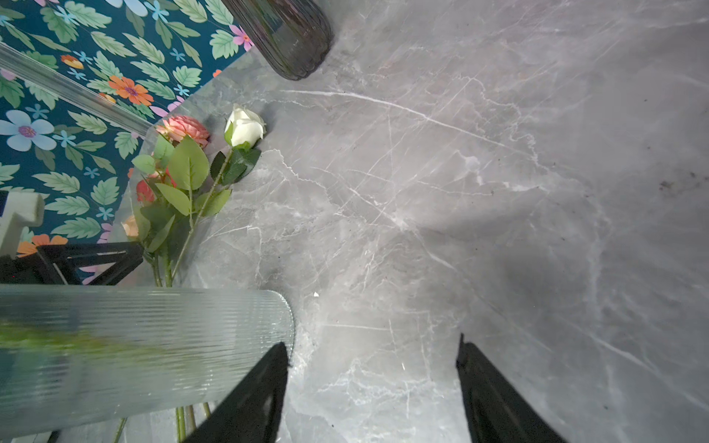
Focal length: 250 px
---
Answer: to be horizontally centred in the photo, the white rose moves right.
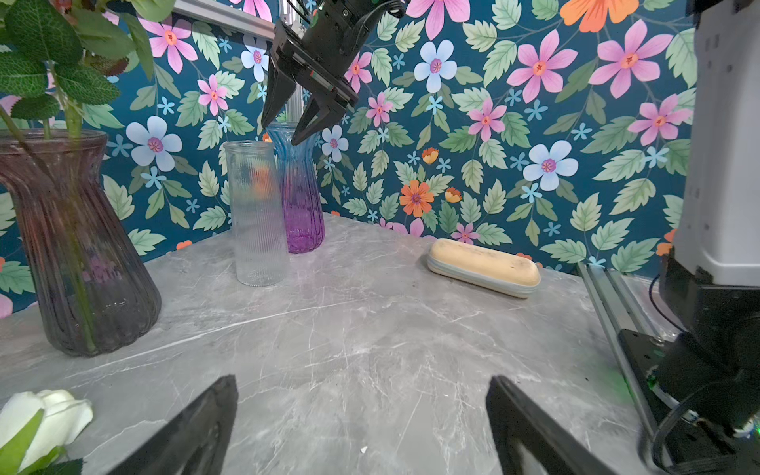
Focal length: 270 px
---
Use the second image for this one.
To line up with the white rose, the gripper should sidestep left.
